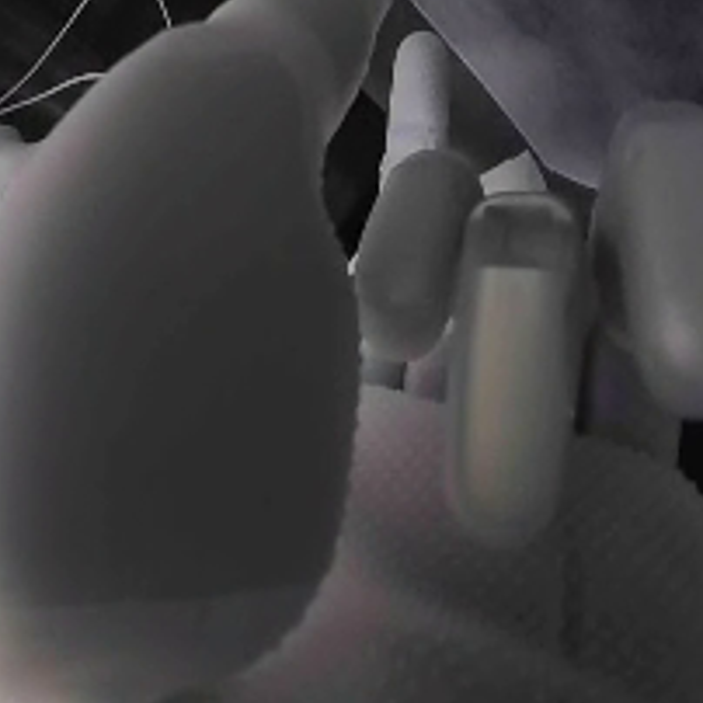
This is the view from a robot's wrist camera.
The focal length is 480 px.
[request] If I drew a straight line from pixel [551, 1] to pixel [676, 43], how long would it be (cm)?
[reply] 5.1
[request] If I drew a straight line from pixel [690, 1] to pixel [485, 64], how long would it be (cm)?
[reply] 15.5
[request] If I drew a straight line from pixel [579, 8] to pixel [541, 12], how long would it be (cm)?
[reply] 2.2
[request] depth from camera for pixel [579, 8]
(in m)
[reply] 0.136
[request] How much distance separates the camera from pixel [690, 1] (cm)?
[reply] 9.6
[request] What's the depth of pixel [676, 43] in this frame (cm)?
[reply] 11.3
